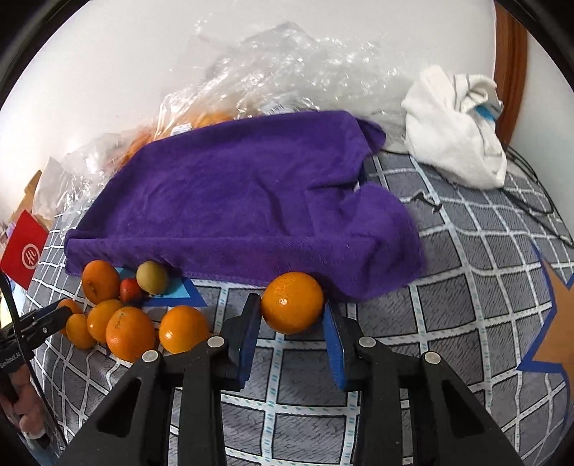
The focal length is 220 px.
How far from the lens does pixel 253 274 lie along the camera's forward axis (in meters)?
0.141

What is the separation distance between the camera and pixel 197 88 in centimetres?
30.1

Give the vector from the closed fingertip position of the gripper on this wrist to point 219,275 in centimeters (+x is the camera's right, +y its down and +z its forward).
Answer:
(-5.1, -1.4, 1.9)

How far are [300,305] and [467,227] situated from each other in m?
0.156

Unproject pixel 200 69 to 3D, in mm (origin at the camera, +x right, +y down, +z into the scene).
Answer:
(-161, -310, 279)

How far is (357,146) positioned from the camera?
0.587ft

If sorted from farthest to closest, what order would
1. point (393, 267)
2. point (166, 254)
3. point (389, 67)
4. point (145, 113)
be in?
point (145, 113) → point (389, 67) → point (166, 254) → point (393, 267)

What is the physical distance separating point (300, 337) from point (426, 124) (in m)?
0.235

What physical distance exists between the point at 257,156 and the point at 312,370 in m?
0.224

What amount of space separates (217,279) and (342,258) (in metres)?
0.090

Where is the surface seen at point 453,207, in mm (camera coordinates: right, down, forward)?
(146, -33, 158)

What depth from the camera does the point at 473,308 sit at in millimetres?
102

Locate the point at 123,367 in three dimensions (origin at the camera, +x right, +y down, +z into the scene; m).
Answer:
(-0.128, 0.095, 0.112)

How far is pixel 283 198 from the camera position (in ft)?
0.618

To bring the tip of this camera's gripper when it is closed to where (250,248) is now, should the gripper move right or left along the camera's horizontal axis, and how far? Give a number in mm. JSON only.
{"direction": "left", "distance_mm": 24}

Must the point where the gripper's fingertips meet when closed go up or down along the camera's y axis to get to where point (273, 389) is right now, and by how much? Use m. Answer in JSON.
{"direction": "down", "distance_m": 0.043}

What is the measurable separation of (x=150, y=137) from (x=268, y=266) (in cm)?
41.6

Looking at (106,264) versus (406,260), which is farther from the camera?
(106,264)

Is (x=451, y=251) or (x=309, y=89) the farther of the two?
(x=309, y=89)

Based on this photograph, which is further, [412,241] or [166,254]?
[166,254]

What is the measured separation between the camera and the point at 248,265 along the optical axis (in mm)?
135

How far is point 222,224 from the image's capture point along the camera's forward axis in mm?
182

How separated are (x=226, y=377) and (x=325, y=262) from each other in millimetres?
79

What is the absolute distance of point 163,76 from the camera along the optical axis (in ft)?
0.951

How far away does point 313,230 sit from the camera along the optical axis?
0.161m

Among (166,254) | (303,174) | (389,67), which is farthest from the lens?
(389,67)

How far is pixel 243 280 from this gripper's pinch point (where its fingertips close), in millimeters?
39
